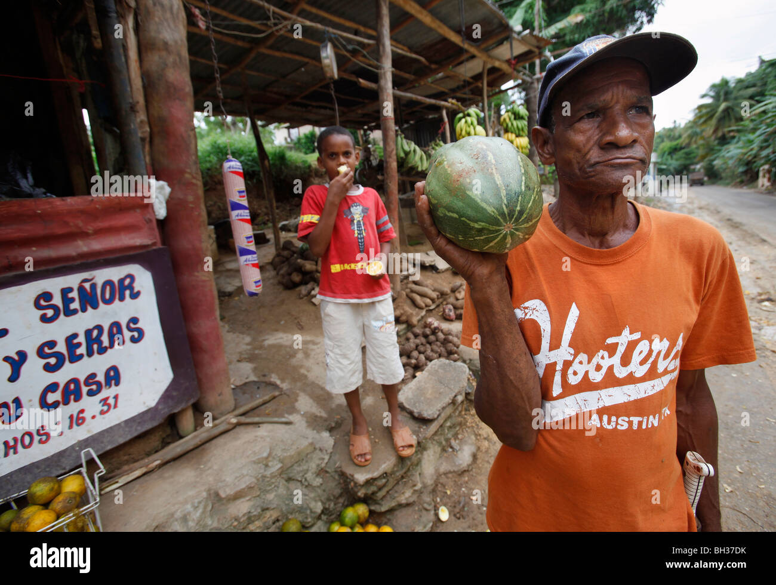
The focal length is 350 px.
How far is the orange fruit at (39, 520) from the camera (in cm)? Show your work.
Edges: (24, 531), (56, 514)
Physical span ~ 19.6 cm
Span in pixels = sqrt((56 - 24)**2 + (531 - 514)**2) = 36 px
Depth = focal length * physical span / span in pixels = 350 * 19.6 / 36 = 190.6 cm
